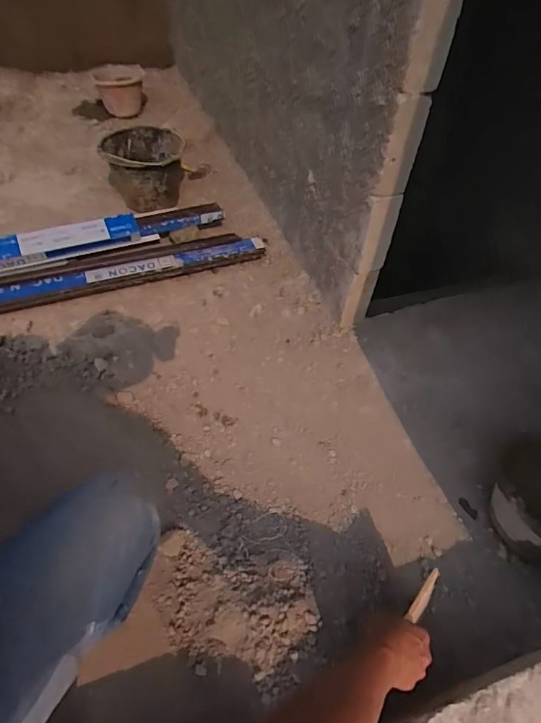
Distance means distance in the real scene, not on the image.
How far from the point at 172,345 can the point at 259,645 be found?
0.748 meters

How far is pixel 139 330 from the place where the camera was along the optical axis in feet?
3.953

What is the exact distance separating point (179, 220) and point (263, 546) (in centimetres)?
107.1

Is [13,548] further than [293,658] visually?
No

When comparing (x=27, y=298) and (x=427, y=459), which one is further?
(x=27, y=298)

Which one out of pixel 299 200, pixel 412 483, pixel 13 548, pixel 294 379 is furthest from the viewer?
pixel 299 200

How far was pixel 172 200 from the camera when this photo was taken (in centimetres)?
152.1

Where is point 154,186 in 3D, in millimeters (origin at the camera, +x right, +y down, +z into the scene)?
(-400, -606, 1491)

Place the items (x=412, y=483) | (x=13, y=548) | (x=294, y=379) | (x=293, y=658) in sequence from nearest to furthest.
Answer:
(x=13, y=548)
(x=293, y=658)
(x=412, y=483)
(x=294, y=379)

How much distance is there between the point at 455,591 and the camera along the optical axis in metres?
0.810

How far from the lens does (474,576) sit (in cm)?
82.7

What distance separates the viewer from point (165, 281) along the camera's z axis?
1.383m

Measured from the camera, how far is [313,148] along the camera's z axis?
1135mm

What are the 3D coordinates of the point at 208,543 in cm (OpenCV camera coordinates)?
(-12.0, 35.0, 82.6)

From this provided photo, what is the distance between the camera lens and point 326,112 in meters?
1.078

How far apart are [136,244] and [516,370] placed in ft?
3.815

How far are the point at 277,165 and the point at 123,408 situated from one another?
91.9 cm

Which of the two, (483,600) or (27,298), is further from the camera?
(27,298)

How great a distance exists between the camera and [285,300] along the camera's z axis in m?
1.330

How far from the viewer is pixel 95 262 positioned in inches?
50.76

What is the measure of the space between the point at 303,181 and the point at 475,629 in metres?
1.160

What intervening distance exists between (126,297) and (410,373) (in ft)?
2.828

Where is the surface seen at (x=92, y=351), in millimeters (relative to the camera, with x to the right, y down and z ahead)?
(-472, -26, 1144)
